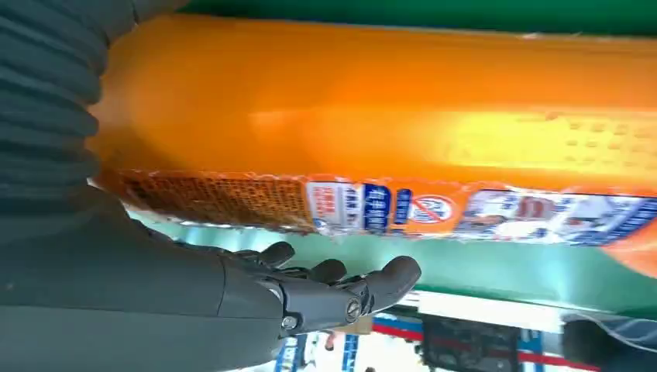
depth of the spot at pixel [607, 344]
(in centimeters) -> Approximately 75.3 cm
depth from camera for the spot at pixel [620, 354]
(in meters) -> Approximately 0.716 m
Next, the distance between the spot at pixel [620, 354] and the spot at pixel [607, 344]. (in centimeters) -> Approximately 3.7 cm
